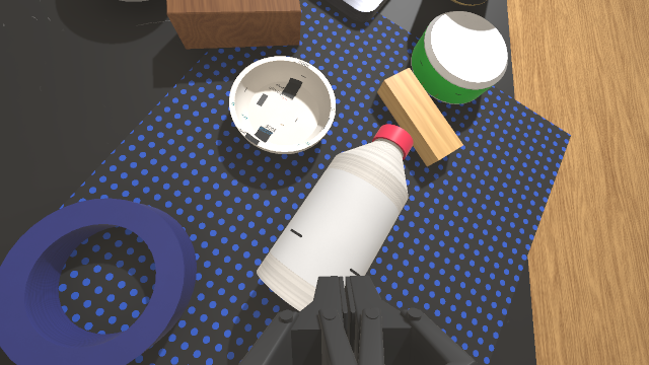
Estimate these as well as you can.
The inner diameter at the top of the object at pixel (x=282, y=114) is 7.9 centimeters.
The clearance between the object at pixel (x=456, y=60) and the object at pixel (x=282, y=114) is 9.5 centimeters.
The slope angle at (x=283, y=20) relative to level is 90 degrees.
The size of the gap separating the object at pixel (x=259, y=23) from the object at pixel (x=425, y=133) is 9.0 centimeters.
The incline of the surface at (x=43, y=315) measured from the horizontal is 90 degrees.
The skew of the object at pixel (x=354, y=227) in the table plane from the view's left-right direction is 57 degrees.
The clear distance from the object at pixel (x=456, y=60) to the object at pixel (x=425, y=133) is 1.2 centimeters.
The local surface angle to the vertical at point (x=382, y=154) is 55 degrees.
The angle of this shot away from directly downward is 15 degrees.
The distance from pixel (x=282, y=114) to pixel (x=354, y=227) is 12.8 centimeters.
